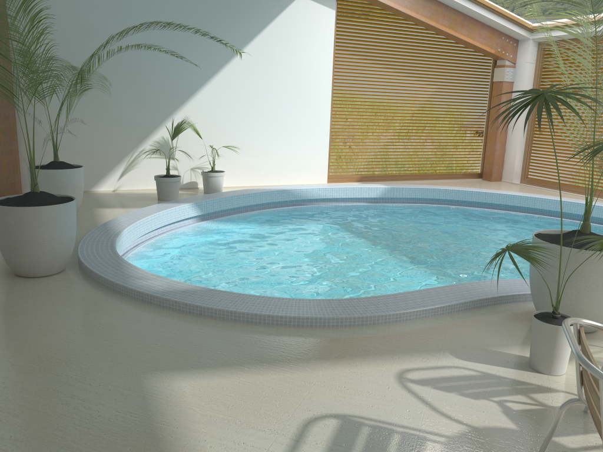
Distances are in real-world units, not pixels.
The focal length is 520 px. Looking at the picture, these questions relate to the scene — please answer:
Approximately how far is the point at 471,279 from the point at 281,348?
307 cm

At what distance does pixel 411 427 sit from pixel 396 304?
1.46 m

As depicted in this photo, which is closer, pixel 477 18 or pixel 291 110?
pixel 291 110

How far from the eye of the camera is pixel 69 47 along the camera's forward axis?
8066mm

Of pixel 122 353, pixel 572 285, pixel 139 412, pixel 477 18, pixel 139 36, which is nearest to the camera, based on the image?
pixel 139 412

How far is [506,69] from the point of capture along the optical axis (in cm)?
1124

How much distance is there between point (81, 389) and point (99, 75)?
6.74 m

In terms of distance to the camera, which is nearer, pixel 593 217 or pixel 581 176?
pixel 593 217

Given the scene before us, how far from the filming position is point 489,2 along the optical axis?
1014cm

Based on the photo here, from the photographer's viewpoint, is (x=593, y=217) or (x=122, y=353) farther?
(x=593, y=217)

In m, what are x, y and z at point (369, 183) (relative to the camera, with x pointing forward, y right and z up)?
(10.77, 1.40, 0.87)

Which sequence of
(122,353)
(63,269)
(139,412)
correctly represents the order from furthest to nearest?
(63,269) → (122,353) → (139,412)

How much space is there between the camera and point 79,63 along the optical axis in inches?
322

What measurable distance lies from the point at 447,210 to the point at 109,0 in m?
6.70

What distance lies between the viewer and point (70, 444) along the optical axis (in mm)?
2351

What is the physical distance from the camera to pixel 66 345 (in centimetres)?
329

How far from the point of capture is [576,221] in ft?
29.6

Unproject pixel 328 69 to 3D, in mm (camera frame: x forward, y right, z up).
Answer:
(9909, 508, 2978)

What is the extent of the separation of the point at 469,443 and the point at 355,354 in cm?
98

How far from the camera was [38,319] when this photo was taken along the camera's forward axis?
3648 millimetres

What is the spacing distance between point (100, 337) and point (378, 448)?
197 centimetres

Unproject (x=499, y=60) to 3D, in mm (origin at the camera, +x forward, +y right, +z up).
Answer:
(11404, 4314, 3620)

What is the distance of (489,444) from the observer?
2.46 meters
